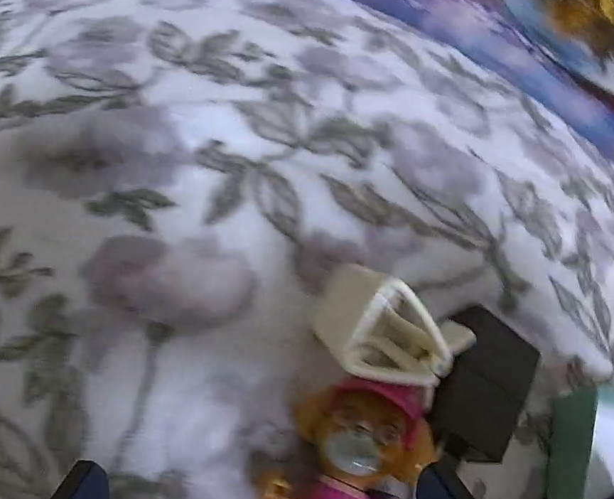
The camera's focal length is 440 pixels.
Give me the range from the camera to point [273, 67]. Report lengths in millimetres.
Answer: 244
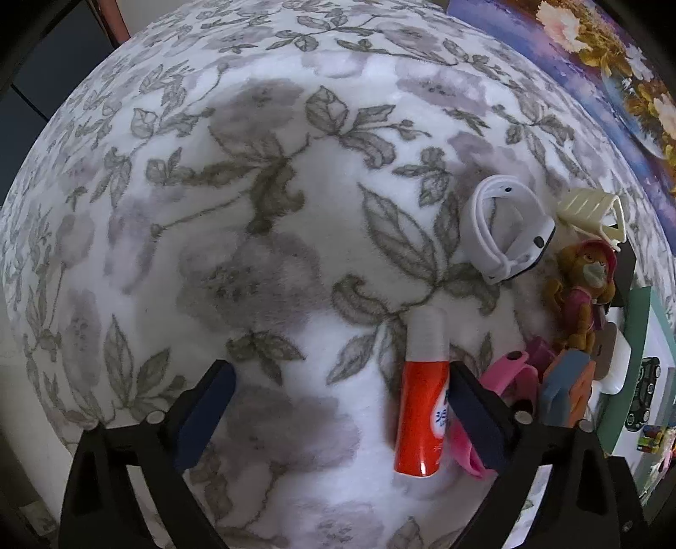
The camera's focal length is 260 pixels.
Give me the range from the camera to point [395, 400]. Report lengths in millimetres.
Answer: 111
